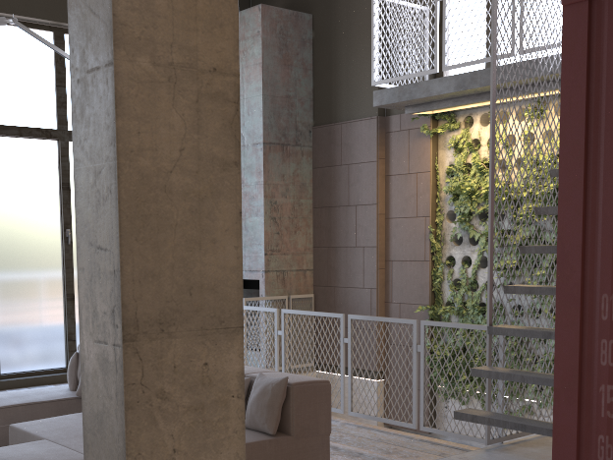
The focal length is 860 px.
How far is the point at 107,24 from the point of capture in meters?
3.00

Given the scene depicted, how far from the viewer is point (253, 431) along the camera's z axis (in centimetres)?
532

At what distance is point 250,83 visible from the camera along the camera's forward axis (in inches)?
431

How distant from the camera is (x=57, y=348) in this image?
1046cm

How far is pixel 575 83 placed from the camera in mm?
5006

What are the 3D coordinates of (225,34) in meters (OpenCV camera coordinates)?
(-0.30, -0.71, 3.28)

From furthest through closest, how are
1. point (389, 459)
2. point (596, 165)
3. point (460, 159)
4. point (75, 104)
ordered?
1. point (460, 159)
2. point (389, 459)
3. point (596, 165)
4. point (75, 104)

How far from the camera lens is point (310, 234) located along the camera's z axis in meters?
11.2

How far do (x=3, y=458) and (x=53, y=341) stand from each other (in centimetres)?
585

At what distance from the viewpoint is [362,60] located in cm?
1060

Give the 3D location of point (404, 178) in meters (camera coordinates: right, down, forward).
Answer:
(1.13, -0.59, 10.20)

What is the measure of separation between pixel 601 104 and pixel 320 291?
21.5 feet

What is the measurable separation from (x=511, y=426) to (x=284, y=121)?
611 centimetres

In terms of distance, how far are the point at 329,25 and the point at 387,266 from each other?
122 inches

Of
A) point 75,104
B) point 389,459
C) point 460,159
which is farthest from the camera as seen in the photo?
point 460,159

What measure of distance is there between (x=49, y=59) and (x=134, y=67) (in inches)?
317

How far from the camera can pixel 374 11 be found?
9393 mm

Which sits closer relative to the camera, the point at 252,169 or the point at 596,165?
the point at 596,165

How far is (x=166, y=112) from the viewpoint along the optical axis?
3.10 meters

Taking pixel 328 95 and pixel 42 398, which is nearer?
pixel 42 398

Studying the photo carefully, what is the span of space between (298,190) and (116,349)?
8.17 meters

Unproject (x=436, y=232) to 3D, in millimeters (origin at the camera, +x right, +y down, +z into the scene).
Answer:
(1486, 37, 9960)
